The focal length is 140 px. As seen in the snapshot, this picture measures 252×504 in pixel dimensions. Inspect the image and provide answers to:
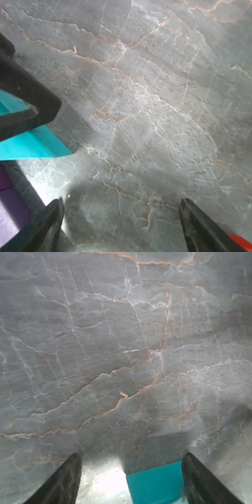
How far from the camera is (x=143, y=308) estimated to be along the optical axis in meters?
0.105

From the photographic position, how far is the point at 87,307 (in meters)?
0.096

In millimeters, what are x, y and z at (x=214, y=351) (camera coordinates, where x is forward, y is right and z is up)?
(123, 79, 22)

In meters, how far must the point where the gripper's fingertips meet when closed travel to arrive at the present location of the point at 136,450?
0.015

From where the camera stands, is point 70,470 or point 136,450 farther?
point 136,450

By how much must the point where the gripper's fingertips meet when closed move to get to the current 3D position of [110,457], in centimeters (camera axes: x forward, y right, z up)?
(0.9, -1.5, -0.3)

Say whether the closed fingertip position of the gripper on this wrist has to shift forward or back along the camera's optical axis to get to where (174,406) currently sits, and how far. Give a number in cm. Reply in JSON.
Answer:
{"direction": "forward", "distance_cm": 2.1}

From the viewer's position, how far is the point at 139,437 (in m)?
0.109

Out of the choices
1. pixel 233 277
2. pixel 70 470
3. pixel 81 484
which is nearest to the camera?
pixel 70 470

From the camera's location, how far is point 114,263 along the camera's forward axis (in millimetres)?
99

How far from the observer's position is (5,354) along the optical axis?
0.086m

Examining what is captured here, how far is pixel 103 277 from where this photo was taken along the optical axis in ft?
0.319

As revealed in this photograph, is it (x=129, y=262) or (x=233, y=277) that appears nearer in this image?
(x=129, y=262)

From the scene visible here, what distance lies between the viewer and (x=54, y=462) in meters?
0.094

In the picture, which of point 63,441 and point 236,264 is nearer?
point 63,441

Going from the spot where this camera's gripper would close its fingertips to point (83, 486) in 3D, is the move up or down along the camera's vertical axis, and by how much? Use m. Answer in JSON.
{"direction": "down", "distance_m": 0.020}

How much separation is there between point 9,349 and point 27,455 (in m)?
0.062

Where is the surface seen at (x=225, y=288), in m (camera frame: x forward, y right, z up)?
(0.123, 0.089, 0.074)

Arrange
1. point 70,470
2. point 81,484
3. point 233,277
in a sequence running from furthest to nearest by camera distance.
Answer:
point 233,277 > point 81,484 > point 70,470

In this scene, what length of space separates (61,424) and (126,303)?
3.54 inches

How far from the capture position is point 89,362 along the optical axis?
3.84 inches

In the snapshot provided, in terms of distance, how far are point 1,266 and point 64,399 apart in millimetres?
80

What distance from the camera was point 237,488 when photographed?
0.453 ft

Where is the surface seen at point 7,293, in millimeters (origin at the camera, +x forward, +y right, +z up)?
(85, -68, 46)

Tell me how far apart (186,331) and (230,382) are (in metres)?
0.064

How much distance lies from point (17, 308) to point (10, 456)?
0.276ft

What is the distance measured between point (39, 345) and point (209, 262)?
0.147 m
